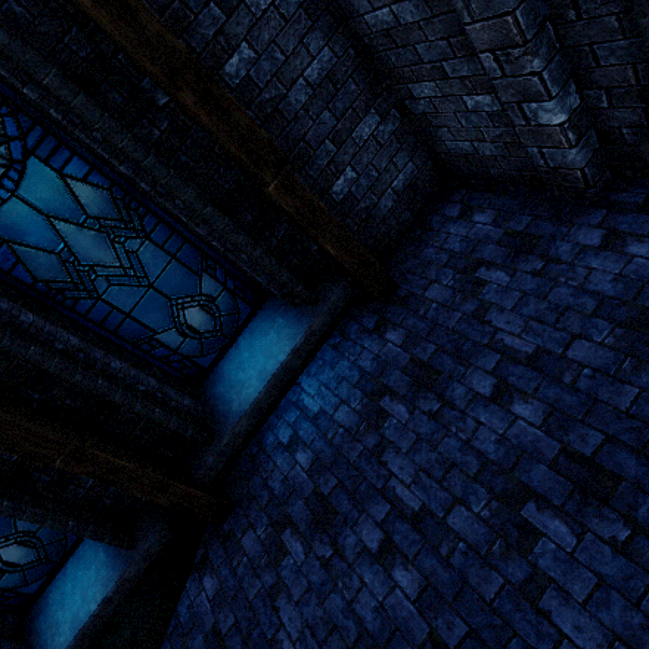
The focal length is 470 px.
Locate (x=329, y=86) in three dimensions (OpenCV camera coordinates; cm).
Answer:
(4, -222, 430)

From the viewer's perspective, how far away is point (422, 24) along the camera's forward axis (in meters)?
3.63

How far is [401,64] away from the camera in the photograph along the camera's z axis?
4.20 metres

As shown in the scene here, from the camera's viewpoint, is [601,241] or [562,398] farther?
[601,241]

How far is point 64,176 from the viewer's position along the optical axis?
3.75 metres

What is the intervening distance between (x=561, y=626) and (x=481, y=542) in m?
0.61

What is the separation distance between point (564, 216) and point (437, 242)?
3.99 ft

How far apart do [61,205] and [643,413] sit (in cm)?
456

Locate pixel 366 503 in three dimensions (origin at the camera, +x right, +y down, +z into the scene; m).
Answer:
(0.33, 1.47, 4.01)

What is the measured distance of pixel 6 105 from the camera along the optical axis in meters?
3.38

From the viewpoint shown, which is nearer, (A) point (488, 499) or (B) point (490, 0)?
(B) point (490, 0)

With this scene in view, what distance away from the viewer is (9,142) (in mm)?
3474

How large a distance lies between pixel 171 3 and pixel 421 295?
3.32 meters

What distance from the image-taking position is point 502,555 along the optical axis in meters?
3.23

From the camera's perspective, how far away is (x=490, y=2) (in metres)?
3.01

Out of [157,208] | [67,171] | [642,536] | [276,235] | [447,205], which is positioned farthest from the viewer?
[447,205]

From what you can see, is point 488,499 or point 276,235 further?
point 276,235

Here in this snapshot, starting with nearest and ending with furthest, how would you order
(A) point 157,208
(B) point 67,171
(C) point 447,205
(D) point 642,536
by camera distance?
(D) point 642,536 < (B) point 67,171 < (A) point 157,208 < (C) point 447,205

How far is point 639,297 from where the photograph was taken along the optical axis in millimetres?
3521

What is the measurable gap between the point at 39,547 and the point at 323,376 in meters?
3.43

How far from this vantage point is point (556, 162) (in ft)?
13.1

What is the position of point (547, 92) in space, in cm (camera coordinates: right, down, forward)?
(158, -166, 340)

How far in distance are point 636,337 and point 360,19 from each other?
334cm
